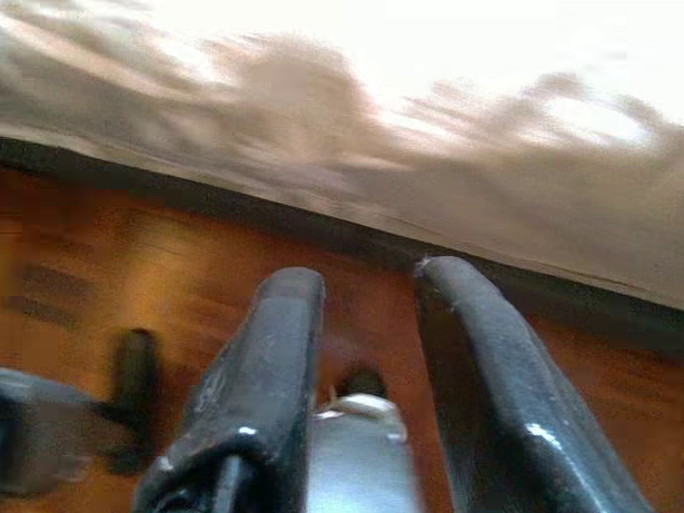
how far between point column 33, row 35 and point column 618, row 209
a. 123.7 cm
b. 43.4 cm
c. 25.7 cm
d. 73.3 cm

b.

Distance from camera: which is greater, point column 330, row 65 or point column 618, row 209?
a. point column 618, row 209
b. point column 330, row 65

a.

Give the depth of point column 646, row 186 relative to the camera.
a. 107.2 cm
b. 17.0 cm
c. 58.0 cm
d. 31.4 cm

d.

What's the camera's distance to point column 324, row 16?
a. 28.5 cm
b. 18.6 cm

a.

please estimate depth for point column 261, row 130
a. 59.2 cm
b. 32.8 cm

b.

